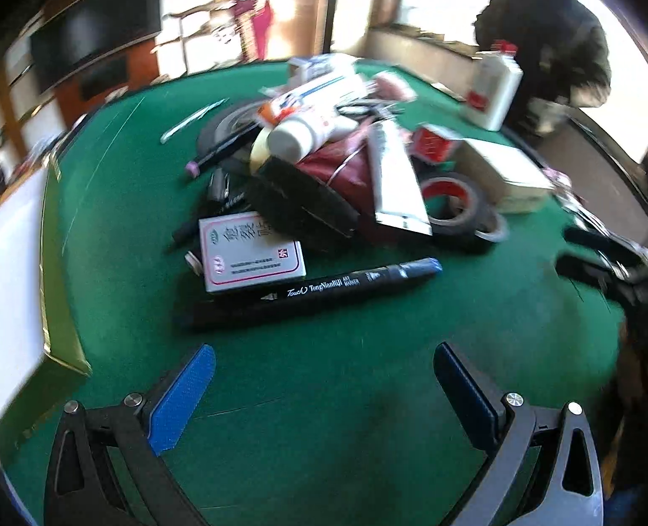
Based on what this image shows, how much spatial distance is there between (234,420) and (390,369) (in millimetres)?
84

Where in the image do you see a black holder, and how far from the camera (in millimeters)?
[304,205], 127 millimeters

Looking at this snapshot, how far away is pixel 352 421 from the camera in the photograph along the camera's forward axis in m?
0.11

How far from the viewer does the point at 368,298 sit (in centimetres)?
14.6

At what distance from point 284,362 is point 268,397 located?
0.066 feet

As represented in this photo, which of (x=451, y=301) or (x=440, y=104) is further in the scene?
(x=440, y=104)

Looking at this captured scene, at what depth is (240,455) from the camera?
0.09m

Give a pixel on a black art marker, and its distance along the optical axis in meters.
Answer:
(316, 291), 0.130 meters

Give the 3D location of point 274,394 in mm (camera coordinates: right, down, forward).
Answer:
(-24, 64, 112)

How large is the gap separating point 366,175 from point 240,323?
12.2 centimetres

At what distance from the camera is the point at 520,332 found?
0.14m

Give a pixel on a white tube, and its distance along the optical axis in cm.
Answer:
[395,176], 15.2 cm

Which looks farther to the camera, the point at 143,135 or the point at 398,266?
the point at 143,135

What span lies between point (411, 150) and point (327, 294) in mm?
138

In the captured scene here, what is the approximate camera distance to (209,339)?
12.4 cm

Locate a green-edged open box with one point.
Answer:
[48,289]

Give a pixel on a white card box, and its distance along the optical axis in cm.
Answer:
(250, 251), 11.9 cm

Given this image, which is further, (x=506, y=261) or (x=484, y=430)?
(x=506, y=261)

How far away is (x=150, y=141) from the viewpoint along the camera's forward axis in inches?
9.55

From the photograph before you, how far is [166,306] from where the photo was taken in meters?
0.13

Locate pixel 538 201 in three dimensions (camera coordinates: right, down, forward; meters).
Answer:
(0.223, -0.067, 0.196)

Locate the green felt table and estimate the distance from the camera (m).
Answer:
[321, 386], 0.117 m

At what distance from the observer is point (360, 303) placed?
144mm
